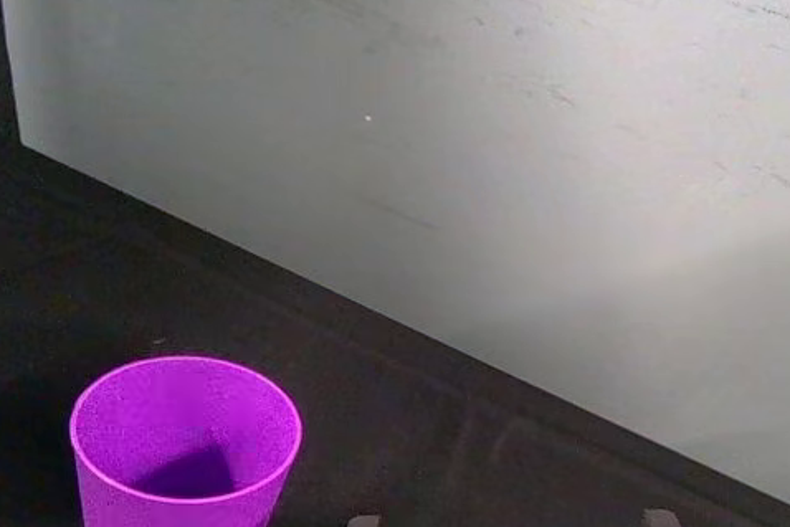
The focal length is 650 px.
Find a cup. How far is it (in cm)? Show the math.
Pixel: (182, 503)
Edge pixels: (82, 518), (282, 489)
Size in the image = sqrt((282 - 82)^2 + (518 - 489)^2) = 202 px
Actual size ≈ 5.6 cm
Distance from the camera = focal length * actual size / size in the image = 650 * 5.6 / 202 = 18.0 cm
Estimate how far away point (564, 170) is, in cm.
67.4
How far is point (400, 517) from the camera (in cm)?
31.1
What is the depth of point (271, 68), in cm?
73.6
